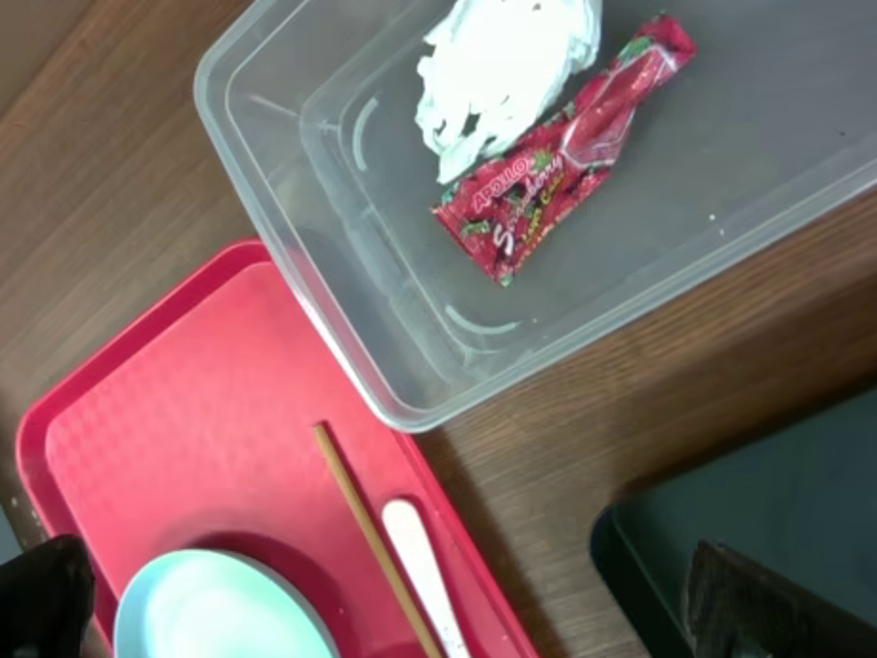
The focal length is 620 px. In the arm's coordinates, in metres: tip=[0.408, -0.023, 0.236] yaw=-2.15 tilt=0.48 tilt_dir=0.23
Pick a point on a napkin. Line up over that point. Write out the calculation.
Napkin: pixel (504, 69)
Where the gripper would land: (555, 364)
Offset right in the image ~ -0.023 m
Offset up in the image ~ 0.140 m
Image right, in the arm's axes = (cos(yaw), sin(yaw)) = (cos(-2.15), sin(-2.15)) = (-0.547, -0.837)
Image up, in the arm's axes = (-sin(yaw), cos(yaw)) = (0.837, -0.547)
Move = offset right * image right + offset up * image up = -0.023 * (-0.547, -0.837) + 0.140 * (0.837, -0.547) = (0.130, -0.057) m
Goal = tip + move = (0.408, -0.023) + (0.130, -0.057) = (0.538, -0.080) m
Distance to move = sqrt(0.130**2 + (-0.057)**2) = 0.142 m
Lined up already (within 0.02 m)? 0.142 >= 0.02, so no
